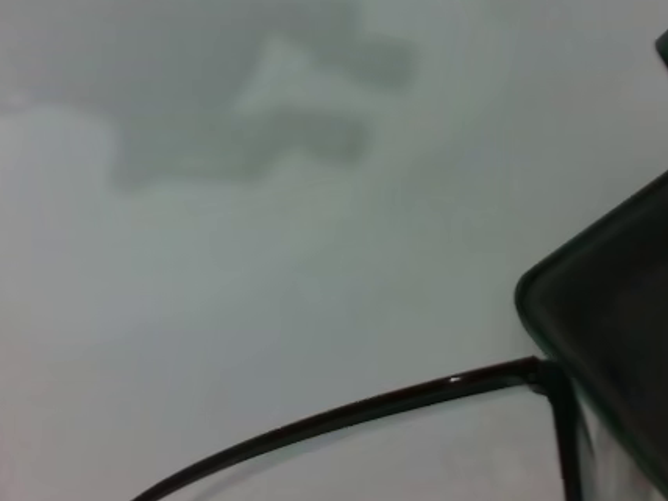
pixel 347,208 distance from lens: 26cm
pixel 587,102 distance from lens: 24cm
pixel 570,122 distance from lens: 24cm
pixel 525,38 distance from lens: 26cm
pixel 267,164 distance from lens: 27cm
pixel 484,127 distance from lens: 25cm
